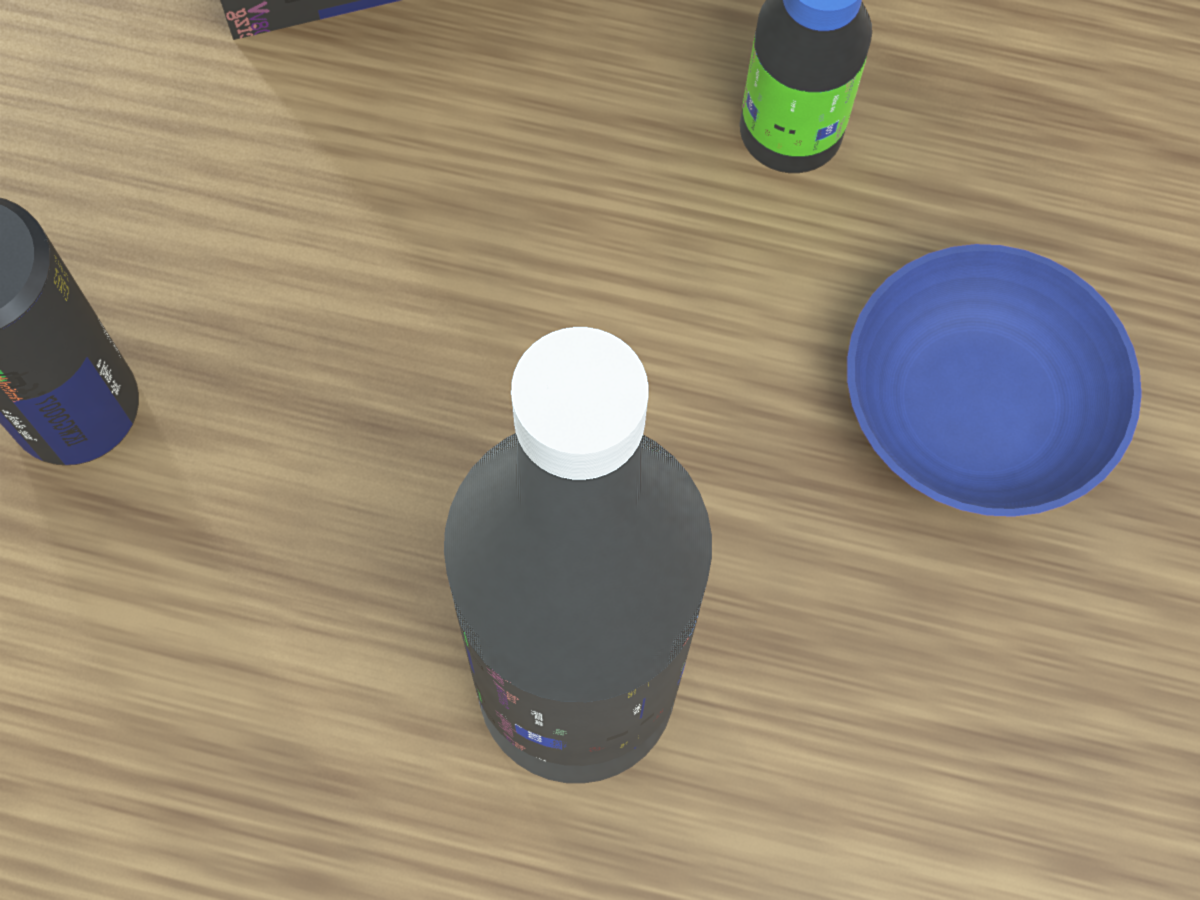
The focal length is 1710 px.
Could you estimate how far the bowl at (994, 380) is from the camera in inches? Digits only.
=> 28
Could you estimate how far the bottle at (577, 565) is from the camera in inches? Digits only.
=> 17
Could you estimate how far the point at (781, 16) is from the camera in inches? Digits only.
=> 26
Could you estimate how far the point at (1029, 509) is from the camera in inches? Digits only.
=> 26
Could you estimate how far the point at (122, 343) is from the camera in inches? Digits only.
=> 28
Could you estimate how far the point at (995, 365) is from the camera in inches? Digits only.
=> 28
